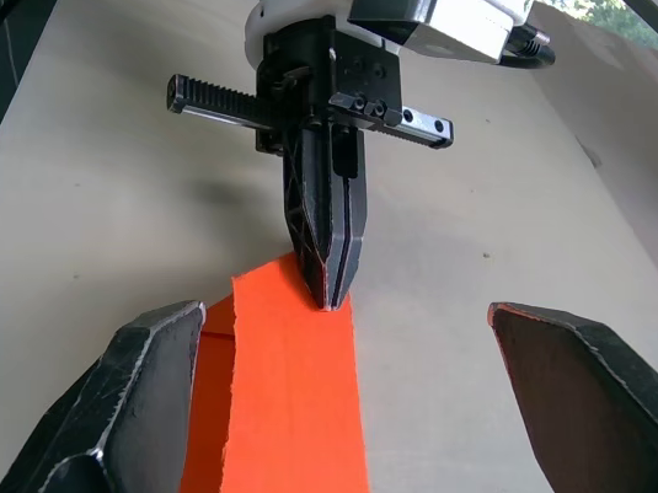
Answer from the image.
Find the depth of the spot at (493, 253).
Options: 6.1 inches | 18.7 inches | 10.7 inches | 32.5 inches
10.7 inches
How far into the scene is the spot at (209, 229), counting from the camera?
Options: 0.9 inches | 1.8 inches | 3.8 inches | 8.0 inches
8.0 inches
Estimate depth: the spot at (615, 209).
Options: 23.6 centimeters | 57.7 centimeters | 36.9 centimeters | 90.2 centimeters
36.9 centimeters
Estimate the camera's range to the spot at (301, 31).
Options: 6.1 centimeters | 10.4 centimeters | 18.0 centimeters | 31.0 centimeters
18.0 centimeters
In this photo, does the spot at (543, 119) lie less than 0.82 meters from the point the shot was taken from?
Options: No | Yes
Yes
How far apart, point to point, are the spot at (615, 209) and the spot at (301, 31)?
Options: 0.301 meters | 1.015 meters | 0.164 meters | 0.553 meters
0.301 meters
